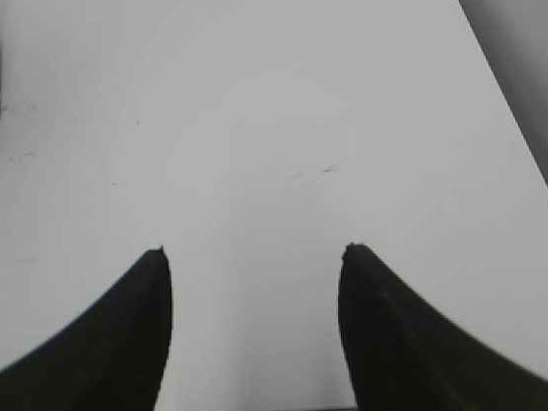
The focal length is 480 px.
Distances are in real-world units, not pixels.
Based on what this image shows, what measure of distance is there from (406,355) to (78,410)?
49mm

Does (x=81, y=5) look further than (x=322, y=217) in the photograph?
Yes

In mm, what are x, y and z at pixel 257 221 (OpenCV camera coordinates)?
(-13, 12, 364)

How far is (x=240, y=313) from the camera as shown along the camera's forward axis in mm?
331

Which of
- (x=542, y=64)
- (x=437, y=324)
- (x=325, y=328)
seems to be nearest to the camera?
(x=437, y=324)

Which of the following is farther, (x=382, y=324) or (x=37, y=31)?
(x=37, y=31)

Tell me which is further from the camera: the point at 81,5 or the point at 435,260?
the point at 81,5

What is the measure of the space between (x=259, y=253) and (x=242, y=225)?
0.085 ft

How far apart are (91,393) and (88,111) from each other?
0.39 metres

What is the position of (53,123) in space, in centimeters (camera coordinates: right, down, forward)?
(-18.6, -6.9, 40.5)

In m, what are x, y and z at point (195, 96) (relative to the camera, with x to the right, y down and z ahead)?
(-0.069, -0.096, 0.424)

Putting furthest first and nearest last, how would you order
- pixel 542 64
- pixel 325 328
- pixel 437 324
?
pixel 542 64, pixel 325 328, pixel 437 324

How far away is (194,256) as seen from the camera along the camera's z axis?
13.78 inches

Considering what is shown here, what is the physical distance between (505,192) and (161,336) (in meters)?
0.34

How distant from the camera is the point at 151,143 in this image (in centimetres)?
39.9

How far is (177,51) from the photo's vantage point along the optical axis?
0.45m

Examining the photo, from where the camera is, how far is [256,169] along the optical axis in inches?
15.28

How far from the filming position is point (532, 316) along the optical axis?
12.91 inches

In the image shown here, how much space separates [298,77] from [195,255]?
0.634 ft

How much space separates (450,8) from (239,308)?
373 mm

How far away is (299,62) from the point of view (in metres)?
0.45

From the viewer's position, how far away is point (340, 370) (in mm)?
311

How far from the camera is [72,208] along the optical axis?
0.37 meters
